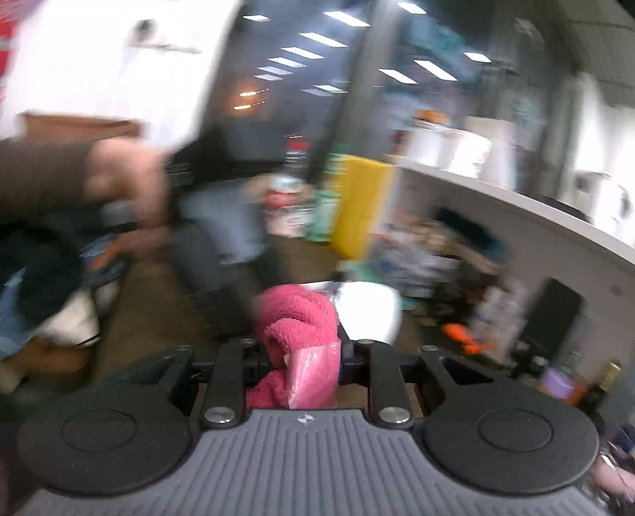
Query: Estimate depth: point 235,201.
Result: I'd say 0.21 m.
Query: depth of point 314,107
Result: Around 1.06 m.
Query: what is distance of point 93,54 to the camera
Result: The camera is 0.58 m from point 93,54.
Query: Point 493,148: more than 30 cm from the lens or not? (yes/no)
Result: yes
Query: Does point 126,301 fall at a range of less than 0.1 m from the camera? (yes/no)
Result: no
